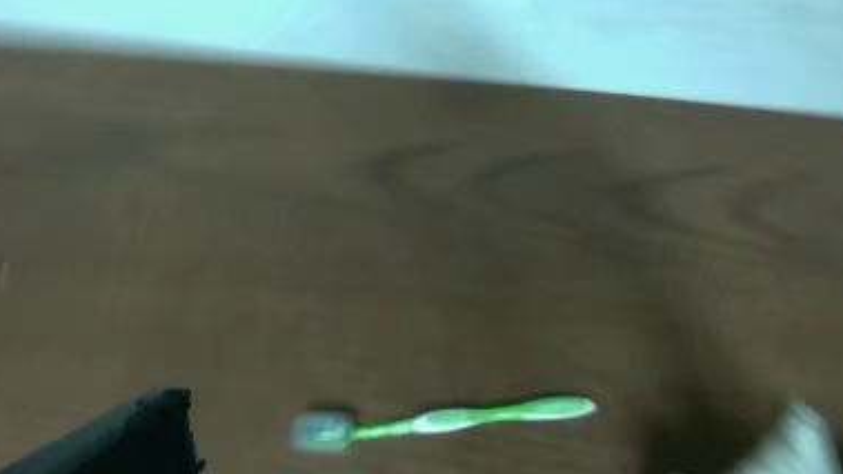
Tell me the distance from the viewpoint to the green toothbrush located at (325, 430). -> 452 millimetres
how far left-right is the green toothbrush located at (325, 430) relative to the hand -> left 126 millimetres
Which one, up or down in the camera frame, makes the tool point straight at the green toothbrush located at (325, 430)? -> down
